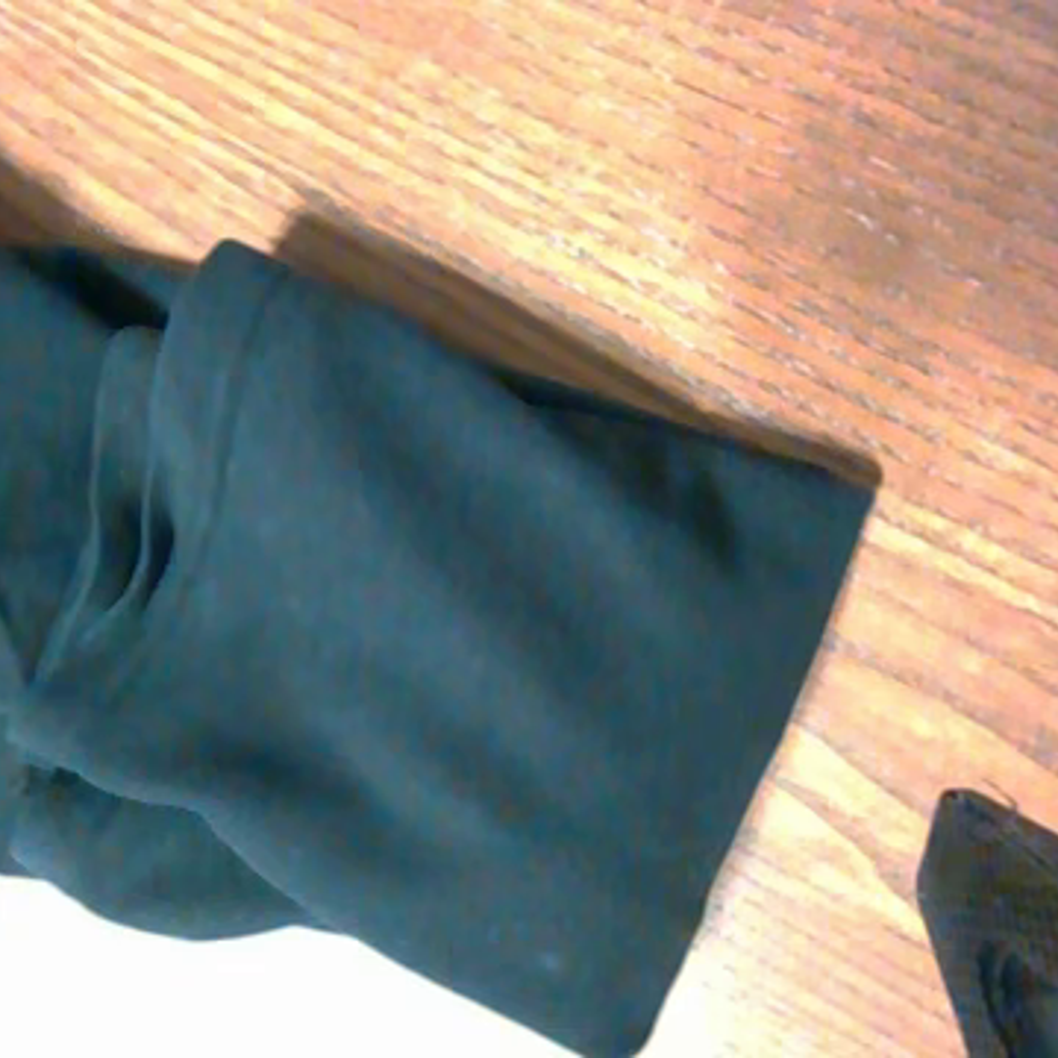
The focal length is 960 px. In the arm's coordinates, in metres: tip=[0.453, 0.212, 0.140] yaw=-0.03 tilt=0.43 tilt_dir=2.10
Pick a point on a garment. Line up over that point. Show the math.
Garment: at (339, 648)
Going straight down, the gripper lands at: (585, 629)
Offset right in the picture ≈ -0.060 m
Offset up in the picture ≈ -0.006 m
Picture right, in the arm's axes = (cos(yaw), sin(yaw)) = (cos(-0.03), sin(-0.03)) = (1.000, -0.030)
Picture up, in the arm's axes = (-sin(yaw), cos(yaw)) = (0.030, 1.000)
Move = offset right × picture right + offset up × picture up = -0.060 × (1.000, -0.030) + (-0.006) × (0.030, 1.000) = (-0.060, -0.004) m
Target = tip + move = (0.453, 0.212) + (-0.060, -0.004) = (0.393, 0.208) m
Distance to move = √((-0.060)² + (-0.004)²) = 0.060 m
Lined up before moving (within 0.02 m)? 0.060 ≥ 0.02, so no
